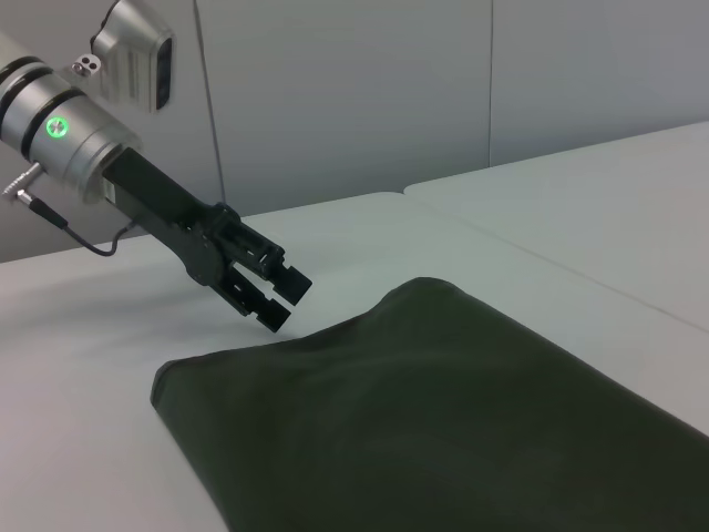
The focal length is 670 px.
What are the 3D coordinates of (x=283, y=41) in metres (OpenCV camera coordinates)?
(-0.100, -0.288, 0.860)

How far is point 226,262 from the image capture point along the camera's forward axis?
0.495 m

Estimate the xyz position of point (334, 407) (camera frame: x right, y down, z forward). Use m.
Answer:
(-0.016, 0.084, 0.405)

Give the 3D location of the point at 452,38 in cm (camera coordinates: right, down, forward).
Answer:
(12.6, -31.8, 93.5)

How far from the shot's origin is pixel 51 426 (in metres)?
0.429

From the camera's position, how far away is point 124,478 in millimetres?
376

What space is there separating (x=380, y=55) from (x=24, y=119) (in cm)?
54.4

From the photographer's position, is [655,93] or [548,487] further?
[655,93]

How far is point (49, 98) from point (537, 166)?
2.154 feet

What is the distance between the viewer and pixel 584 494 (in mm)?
328

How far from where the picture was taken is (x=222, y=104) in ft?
2.817

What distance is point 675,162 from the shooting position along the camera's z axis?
0.897 metres

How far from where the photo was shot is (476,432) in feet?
1.233

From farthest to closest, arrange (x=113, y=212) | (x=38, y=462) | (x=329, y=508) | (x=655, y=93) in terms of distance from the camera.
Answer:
(x=655, y=93) > (x=113, y=212) > (x=38, y=462) > (x=329, y=508)

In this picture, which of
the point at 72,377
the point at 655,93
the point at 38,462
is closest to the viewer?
the point at 38,462

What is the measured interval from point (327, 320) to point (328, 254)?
0.492ft

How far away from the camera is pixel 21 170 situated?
80.2 centimetres

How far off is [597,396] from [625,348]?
0.074 m

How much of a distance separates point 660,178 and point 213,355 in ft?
2.014

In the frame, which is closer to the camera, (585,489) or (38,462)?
(585,489)

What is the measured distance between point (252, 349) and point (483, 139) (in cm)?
63.7

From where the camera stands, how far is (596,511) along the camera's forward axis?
1.041ft
